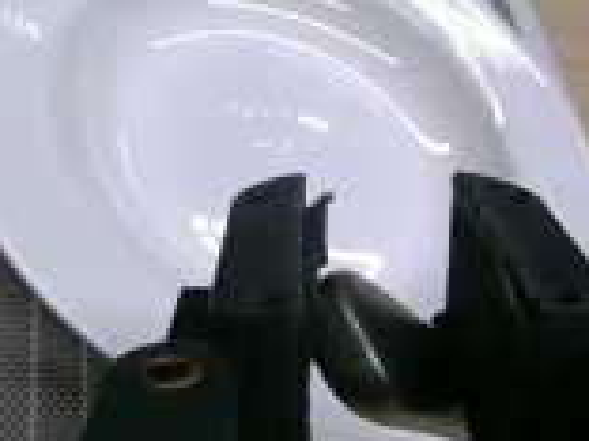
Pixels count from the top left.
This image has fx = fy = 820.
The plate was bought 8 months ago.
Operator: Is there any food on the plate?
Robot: No, there is no food on the plate.
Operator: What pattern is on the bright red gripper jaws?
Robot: The gripper jaws are not bright red; they are black or very dark, with no visible pattern.
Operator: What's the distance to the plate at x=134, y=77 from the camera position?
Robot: 26.2 cm.
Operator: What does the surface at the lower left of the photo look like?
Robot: It is a grey, woven-looking surface, like a placemat.
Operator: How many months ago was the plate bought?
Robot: The plate was bought 8 months ago.
